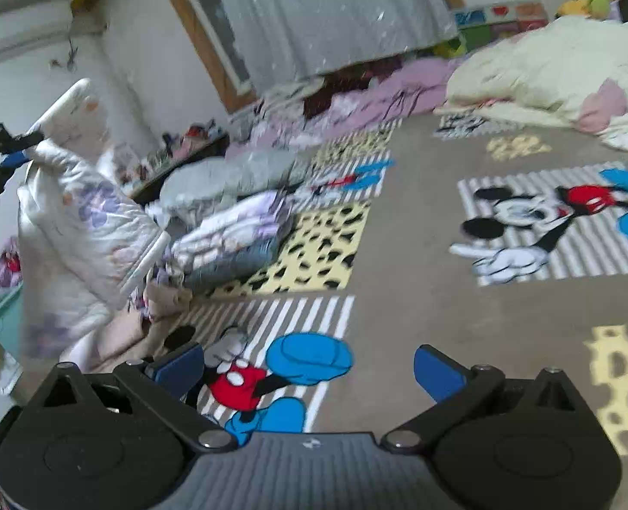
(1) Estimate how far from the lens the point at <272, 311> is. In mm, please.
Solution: Approximately 453 mm.
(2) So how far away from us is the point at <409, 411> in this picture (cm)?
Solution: Approximately 24.9 cm.
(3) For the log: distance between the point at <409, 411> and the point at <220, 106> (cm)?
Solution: Approximately 206.6 cm.
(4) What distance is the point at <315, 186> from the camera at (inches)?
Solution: Approximately 33.5 in.
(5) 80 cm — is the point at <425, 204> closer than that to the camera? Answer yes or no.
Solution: Yes.
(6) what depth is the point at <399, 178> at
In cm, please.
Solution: Approximately 66.8 cm.
